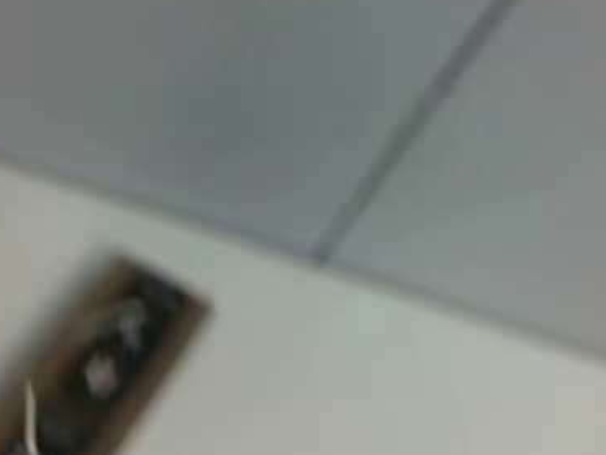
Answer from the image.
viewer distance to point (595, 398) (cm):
61.6
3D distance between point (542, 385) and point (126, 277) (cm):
25.9
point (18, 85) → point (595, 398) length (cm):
38.3
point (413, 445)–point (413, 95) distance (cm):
23.5
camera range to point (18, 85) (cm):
47.8
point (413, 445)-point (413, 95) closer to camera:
point (413, 95)
